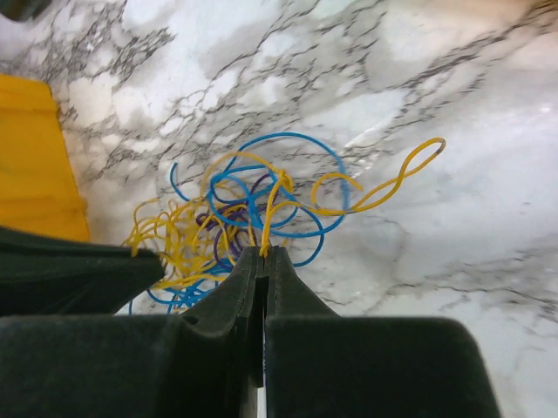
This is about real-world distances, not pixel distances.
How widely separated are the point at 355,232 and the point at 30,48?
0.339 m

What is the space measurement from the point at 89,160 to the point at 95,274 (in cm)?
16.0

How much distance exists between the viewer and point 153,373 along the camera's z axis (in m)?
0.031

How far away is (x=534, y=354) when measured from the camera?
0.522 feet

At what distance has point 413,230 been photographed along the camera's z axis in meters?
0.178

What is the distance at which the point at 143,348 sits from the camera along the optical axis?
0.104ft

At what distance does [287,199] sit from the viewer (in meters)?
0.208

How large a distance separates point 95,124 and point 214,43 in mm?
133

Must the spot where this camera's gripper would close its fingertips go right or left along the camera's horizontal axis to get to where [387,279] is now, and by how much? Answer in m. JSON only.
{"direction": "right", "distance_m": 0.064}

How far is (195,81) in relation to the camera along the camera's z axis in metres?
0.231

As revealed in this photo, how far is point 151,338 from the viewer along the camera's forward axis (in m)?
0.032

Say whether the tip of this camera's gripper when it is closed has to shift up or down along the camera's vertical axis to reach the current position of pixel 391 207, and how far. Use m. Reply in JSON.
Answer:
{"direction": "up", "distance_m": 0.021}

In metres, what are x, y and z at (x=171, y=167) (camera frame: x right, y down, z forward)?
(-0.080, -0.032, 0.250)

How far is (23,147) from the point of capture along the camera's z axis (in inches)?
10.61

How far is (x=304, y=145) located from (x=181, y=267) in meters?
0.122

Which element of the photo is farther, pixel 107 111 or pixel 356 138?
pixel 107 111

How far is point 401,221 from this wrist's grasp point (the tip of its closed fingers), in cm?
7.7

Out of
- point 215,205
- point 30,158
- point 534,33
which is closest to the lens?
point 534,33

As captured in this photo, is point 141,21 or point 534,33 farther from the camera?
point 141,21

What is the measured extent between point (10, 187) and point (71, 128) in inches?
2.91

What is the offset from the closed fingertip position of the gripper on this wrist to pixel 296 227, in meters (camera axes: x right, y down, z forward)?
(0.015, -0.009, 0.060)

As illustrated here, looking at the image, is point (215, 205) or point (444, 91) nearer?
point (444, 91)

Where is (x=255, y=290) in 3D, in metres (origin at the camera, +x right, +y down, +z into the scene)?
(-0.007, 0.022, 0.095)

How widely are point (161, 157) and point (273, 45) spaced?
0.374 ft

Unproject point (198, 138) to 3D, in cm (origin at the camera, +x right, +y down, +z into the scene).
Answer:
(-5.7, -5.0, 23.5)

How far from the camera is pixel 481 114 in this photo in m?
0.158

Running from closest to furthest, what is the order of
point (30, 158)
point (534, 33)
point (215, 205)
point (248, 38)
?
point (534, 33), point (248, 38), point (215, 205), point (30, 158)
